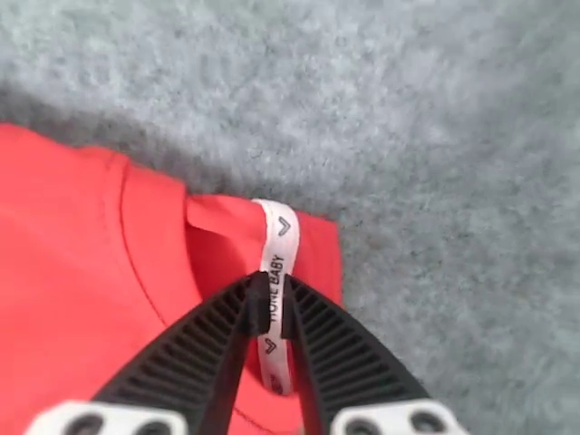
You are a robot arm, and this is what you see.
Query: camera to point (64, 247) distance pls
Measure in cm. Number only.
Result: 10.9
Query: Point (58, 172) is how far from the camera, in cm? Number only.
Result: 10.5
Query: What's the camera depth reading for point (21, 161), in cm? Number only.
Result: 10.3
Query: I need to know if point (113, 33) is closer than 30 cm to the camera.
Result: Yep
